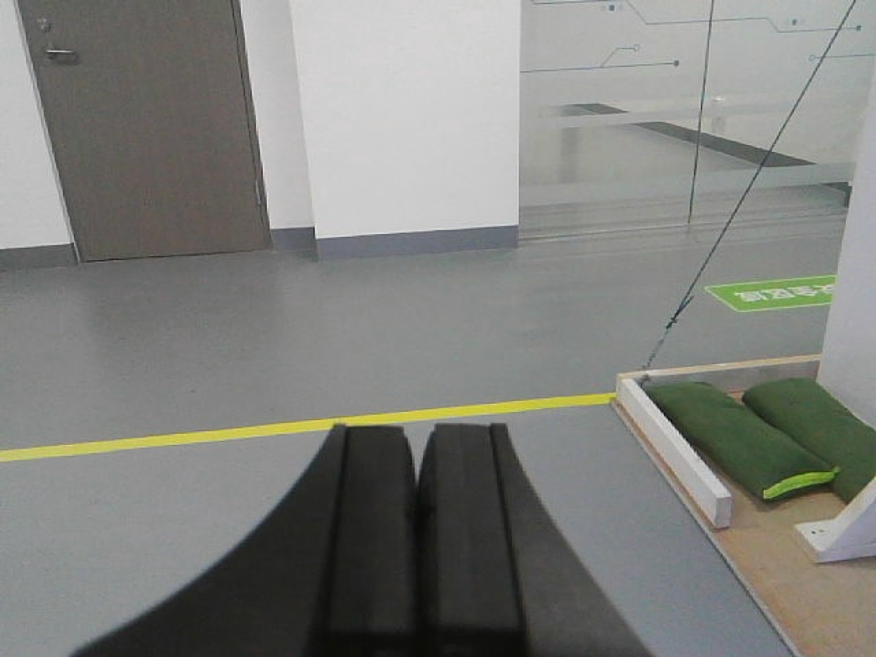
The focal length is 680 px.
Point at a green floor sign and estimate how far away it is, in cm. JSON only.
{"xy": [772, 293], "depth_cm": 252.7}
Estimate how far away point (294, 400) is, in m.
1.95
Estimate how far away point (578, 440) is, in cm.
169.8
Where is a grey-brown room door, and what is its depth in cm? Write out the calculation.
Location: (144, 123)
Edge pixels: (49, 137), (252, 110)
Apparent size = sqrt((252 - 49)^2 + (137 - 110)^2) = 205 px
True size ≈ 89.5 cm
Distance = focal length * true size / apparent size = 680 * 89.5 / 205 = 296.9 cm
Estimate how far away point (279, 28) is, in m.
3.00
